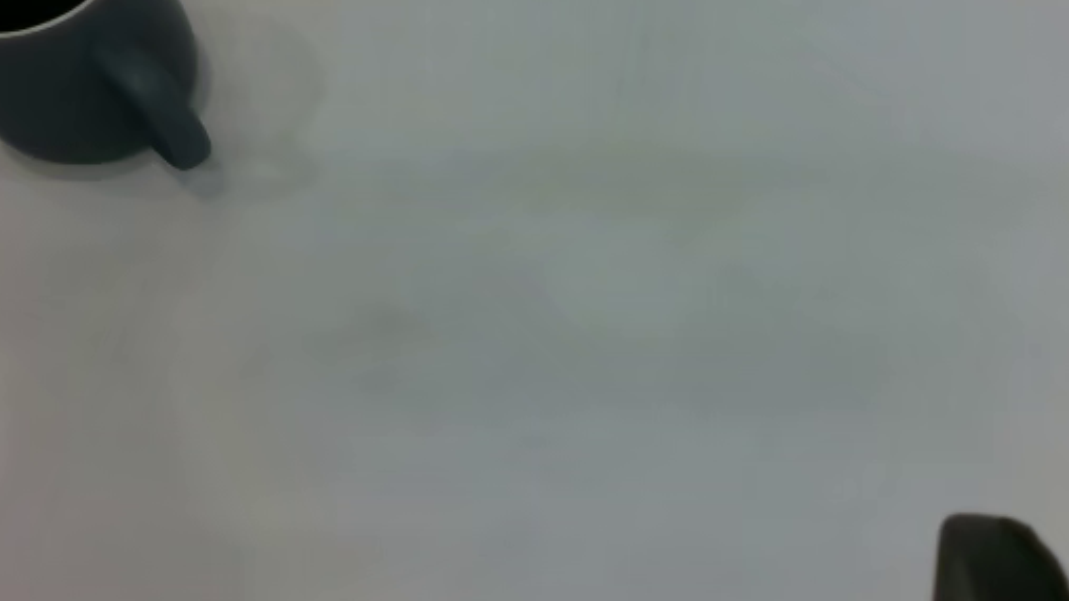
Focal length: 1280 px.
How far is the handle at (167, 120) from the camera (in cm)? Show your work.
True size ~ 5.8 cm
Edge pixels: (119, 49), (197, 164)
Apparent size = sqrt((197 - 119)**2 + (164 - 49)**2) = 139 px
Depth = focal length * true size / apparent size = 1280 * 5.8 / 139 = 53.4 cm
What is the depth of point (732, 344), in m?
0.52
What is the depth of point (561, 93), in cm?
57.7
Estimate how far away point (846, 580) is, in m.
0.47
